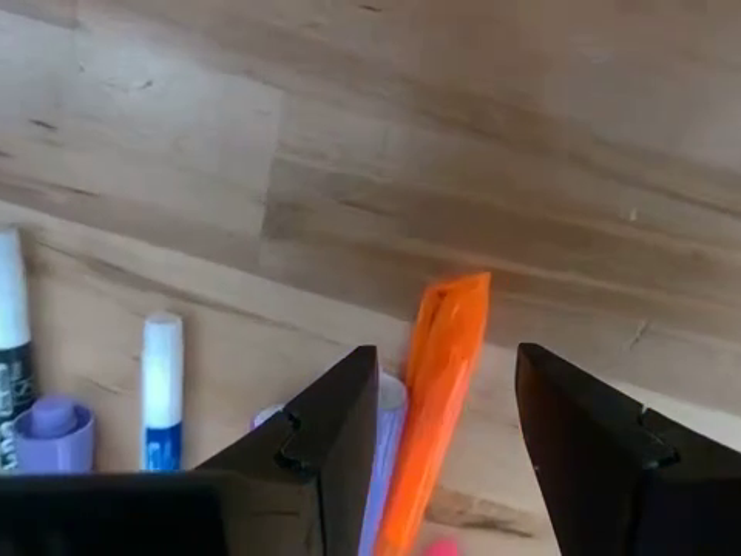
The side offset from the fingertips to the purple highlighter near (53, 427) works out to 10 centimetres to the left.
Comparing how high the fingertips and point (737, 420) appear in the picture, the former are higher.
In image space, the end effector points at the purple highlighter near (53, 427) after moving down.
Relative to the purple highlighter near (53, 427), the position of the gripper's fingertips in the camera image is higher.
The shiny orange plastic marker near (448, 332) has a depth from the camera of 11 centimetres.
